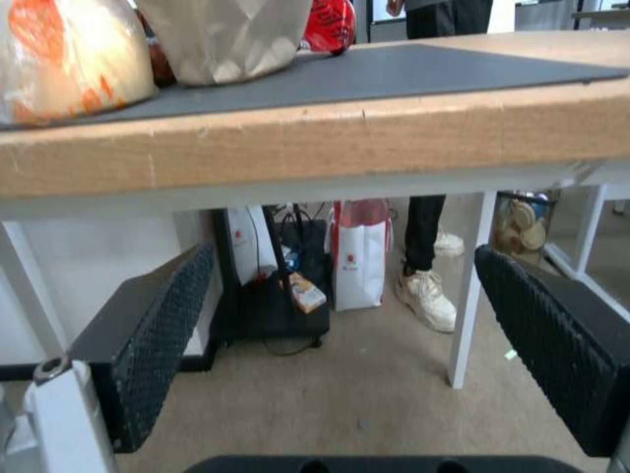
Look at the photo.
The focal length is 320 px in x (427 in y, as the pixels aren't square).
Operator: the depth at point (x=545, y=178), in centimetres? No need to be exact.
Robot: around 14 centimetres
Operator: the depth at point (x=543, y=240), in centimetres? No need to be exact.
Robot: around 133 centimetres
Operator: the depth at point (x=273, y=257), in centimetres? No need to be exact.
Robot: around 120 centimetres
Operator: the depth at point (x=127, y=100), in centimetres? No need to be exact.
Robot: around 17 centimetres
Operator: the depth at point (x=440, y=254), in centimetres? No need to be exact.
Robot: around 151 centimetres
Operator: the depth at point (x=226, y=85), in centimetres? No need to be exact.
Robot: around 22 centimetres
